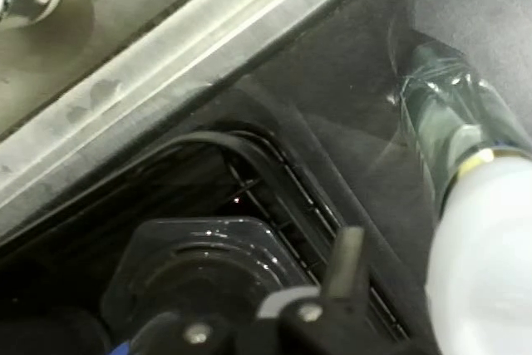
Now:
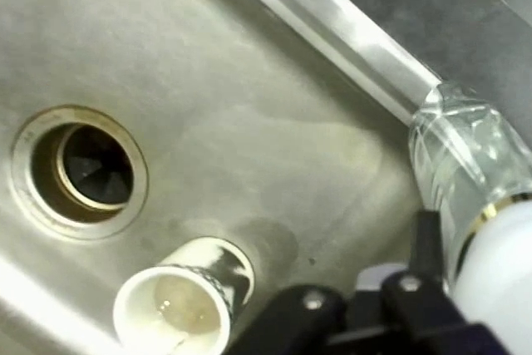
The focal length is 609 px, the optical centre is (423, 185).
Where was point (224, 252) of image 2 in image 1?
out of view
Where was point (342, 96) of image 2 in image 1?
out of view
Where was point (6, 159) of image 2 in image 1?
out of view
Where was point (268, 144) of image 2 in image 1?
out of view
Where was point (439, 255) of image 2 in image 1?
on the gripper
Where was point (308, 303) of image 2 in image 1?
on the gripper
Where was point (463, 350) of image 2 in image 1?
on the gripper
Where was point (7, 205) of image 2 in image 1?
out of view
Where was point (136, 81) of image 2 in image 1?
out of view
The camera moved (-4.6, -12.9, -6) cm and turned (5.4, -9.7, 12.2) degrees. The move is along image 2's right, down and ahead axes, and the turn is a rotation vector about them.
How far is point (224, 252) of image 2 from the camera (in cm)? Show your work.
In image 1: out of view, so can't triangulate
Estimated depth ≈ 49.7 cm
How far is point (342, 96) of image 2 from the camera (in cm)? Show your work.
In image 1: out of view, so can't triangulate
Estimated depth ≈ 48.4 cm
